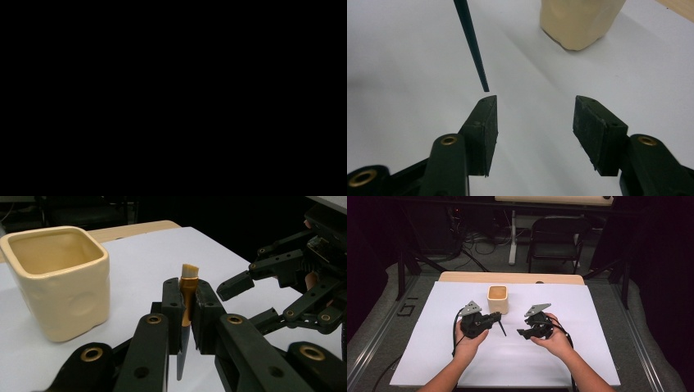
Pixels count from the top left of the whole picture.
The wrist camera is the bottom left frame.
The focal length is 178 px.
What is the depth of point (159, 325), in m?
0.072
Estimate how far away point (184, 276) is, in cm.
10.3
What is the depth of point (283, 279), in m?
0.192
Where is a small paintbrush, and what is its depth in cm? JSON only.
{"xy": [187, 297], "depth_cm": 10.4}
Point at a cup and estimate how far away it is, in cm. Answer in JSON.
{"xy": [56, 282], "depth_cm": 15.8}
